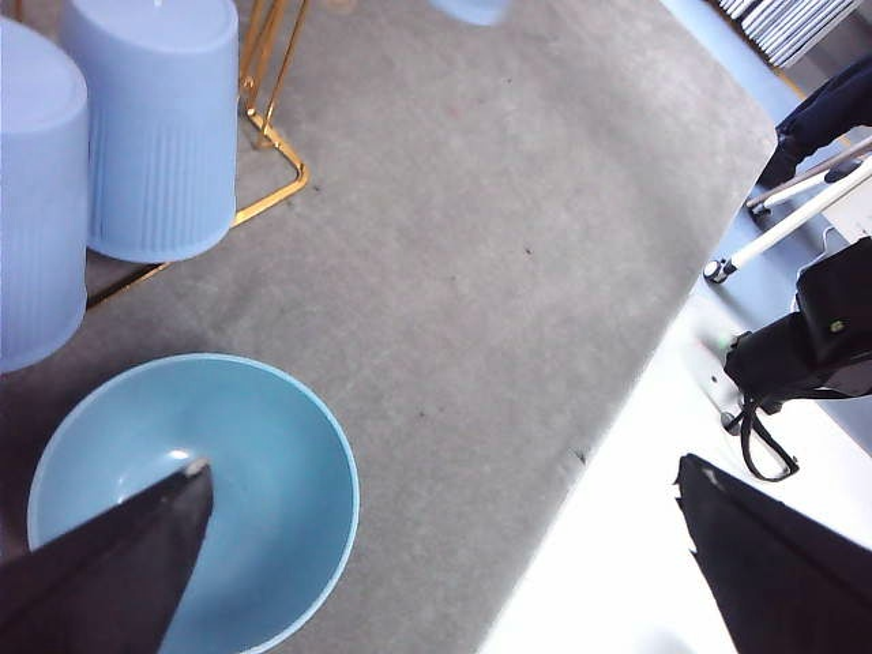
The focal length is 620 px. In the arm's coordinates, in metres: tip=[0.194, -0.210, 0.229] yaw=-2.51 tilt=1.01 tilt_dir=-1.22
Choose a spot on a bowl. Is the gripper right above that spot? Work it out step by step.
Bowl: at (279, 534)
Spot straight below the gripper: (287, 609)
Error right in the picture ~ -0.003 m
Error up in the picture ~ 0.035 m
Picture right, in the arm's axes = (cos(yaw), sin(yaw)) = (cos(-2.51), sin(-2.51)) = (-0.807, -0.590)
Picture up, in the arm's axes = (-sin(yaw), cos(yaw)) = (0.590, -0.807)
Move = error right * picture right + error up * picture up = -0.003 * (-0.807, -0.590) + 0.035 * (0.590, -0.807) = (0.023, -0.026) m
Target = tip + move = (0.194, -0.210) + (0.023, -0.026) = (0.217, -0.236) m
Length of the move = sqrt(0.023**2 + (-0.026)**2) = 0.035 m
Lined up (within 0.02 m)? 0.035 >= 0.02, so no
